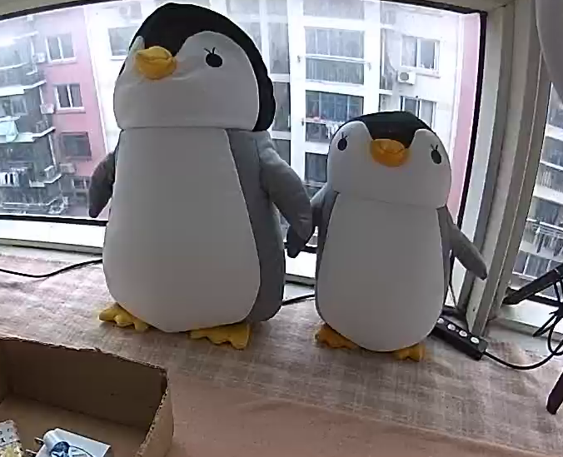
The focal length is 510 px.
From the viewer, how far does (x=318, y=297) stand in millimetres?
477

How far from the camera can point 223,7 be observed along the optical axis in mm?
482

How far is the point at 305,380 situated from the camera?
1.420 ft

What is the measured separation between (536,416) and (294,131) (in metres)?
0.358

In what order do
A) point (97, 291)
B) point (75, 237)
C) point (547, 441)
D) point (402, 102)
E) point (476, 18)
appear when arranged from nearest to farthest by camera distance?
point (547, 441), point (476, 18), point (402, 102), point (97, 291), point (75, 237)

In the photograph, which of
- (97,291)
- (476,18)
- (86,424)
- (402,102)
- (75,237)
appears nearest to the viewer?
(86,424)

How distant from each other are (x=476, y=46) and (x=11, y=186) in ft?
1.951

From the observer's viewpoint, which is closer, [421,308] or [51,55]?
[421,308]

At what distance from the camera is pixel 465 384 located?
0.444m

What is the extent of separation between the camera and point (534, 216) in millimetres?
488

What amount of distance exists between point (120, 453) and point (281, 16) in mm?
419

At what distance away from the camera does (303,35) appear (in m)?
0.484

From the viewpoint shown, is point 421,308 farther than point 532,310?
No

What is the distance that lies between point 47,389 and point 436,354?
1.190 feet

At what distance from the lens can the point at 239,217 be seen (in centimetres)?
43.9

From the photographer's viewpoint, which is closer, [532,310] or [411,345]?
[411,345]

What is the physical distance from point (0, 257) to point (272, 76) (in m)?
0.413

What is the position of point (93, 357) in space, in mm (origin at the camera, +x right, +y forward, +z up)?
(-137, 349, -93)

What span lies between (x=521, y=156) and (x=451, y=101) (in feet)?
0.292

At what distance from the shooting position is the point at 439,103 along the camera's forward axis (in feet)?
1.599

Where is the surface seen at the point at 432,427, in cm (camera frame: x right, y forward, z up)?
(13.3, 39.7, -15.4)

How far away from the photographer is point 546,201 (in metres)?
0.487

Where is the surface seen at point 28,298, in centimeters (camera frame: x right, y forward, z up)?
(-28.0, 52.1, -7.1)
